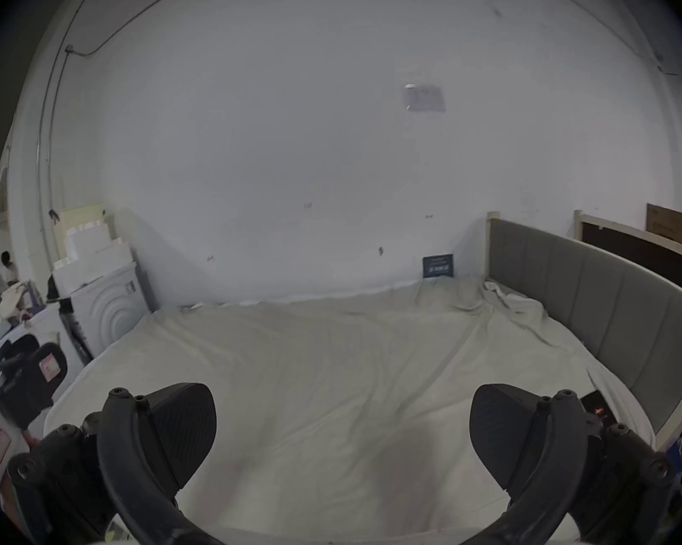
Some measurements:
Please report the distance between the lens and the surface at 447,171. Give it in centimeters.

Close to 105.1 centimeters.

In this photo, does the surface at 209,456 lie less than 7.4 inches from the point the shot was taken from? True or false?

False

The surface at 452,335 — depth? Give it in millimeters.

It's about 683 millimeters away.

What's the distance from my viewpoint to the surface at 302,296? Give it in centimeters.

117.1 centimeters from the camera.

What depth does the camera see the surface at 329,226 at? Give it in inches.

Maybe 46.1 inches.

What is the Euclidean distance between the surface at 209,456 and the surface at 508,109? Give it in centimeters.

About 188.9 centimeters apart.

